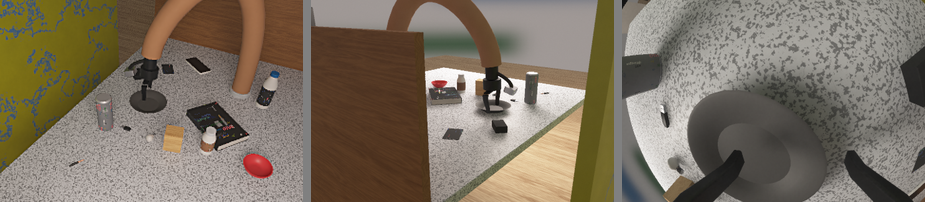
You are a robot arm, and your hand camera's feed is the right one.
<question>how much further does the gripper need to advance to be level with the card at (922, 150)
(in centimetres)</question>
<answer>About 0.8 cm, forward only.</answer>
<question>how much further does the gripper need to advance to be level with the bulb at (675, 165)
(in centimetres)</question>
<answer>About 1.2 cm, forward only.</answer>
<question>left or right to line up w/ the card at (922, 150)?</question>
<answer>right</answer>
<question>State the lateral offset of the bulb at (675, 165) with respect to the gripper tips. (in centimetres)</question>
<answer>21.0 cm to the left.</answer>
